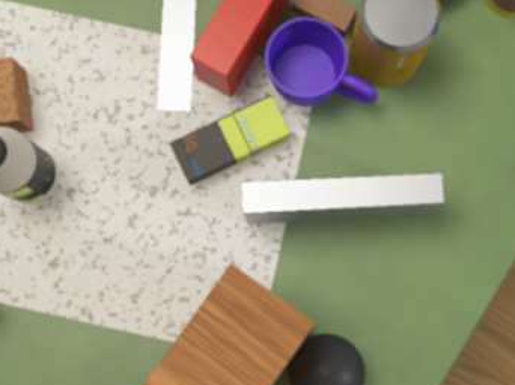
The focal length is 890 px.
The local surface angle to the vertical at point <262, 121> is 90°.
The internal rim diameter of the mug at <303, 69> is 66 millimetres.
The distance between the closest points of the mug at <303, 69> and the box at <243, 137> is 6 millimetres.
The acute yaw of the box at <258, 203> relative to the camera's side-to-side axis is 3°.
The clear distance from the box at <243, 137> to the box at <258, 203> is 31 millimetres.
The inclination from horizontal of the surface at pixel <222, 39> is 0°.
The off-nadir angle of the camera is 8°.
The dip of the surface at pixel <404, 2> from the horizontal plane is 0°.
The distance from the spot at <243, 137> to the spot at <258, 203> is 97 millimetres.
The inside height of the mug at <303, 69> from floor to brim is 57 millimetres.
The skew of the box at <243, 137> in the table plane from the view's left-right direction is 26°.
